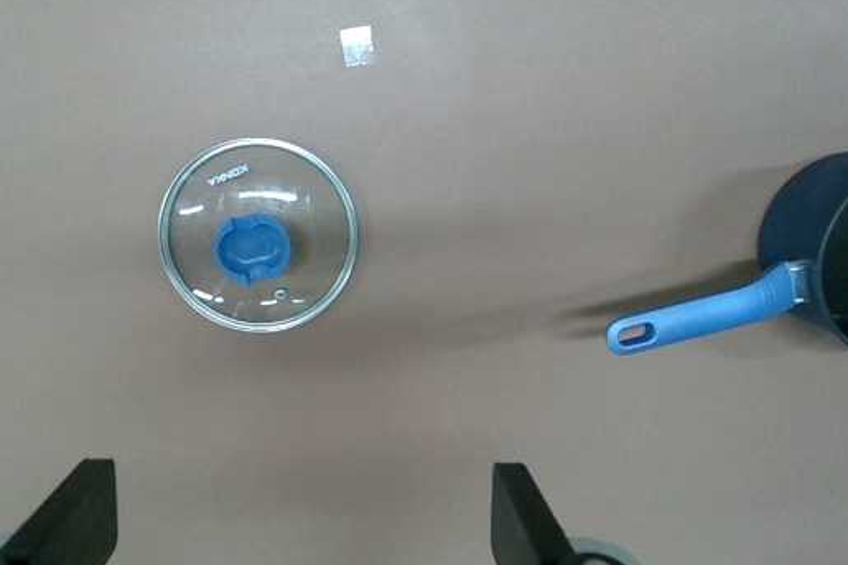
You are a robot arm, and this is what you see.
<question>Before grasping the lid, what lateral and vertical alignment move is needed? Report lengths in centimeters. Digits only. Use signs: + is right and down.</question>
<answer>-6, -3</answer>
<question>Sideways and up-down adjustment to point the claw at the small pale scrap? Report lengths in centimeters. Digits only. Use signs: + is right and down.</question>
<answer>2, -18</answer>
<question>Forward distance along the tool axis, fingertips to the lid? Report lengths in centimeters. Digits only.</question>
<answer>35</answer>
